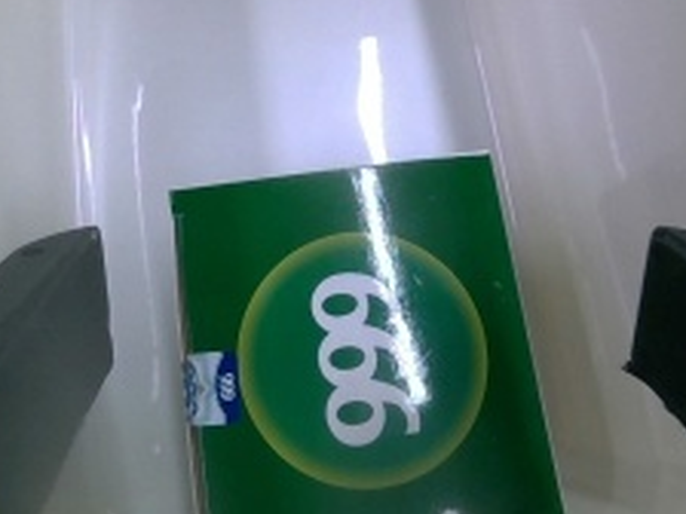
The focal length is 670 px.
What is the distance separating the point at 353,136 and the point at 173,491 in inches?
5.08

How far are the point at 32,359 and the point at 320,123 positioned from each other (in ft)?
0.553

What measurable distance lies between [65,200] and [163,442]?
84mm

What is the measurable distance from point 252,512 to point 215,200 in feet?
0.220

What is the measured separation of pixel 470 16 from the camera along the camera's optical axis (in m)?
0.237

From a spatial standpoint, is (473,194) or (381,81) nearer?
(473,194)

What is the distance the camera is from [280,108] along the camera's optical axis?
0.754ft

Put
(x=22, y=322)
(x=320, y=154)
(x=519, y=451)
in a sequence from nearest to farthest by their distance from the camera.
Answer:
1. (x=22, y=322)
2. (x=519, y=451)
3. (x=320, y=154)

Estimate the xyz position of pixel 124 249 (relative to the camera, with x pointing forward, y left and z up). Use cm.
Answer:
(21.9, 7.3, 0.3)

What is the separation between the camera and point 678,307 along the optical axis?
90 millimetres

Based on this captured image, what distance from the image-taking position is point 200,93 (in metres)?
0.230

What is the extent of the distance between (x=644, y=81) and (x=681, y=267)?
0.259ft

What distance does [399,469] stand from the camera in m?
0.141

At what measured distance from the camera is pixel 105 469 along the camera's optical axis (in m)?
0.205

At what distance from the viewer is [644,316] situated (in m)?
0.098

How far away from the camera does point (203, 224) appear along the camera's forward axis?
0.148 m

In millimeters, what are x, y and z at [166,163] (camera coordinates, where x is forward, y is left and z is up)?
(225, 61, 32)

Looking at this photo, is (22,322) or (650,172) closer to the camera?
(22,322)

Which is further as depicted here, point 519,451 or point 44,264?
point 519,451

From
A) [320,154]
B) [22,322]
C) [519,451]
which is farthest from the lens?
[320,154]

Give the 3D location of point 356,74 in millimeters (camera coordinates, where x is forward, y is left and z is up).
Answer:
(233, -5, 65)

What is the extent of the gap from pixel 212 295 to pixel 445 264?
0.171ft

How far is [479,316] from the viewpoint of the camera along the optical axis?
0.487 ft
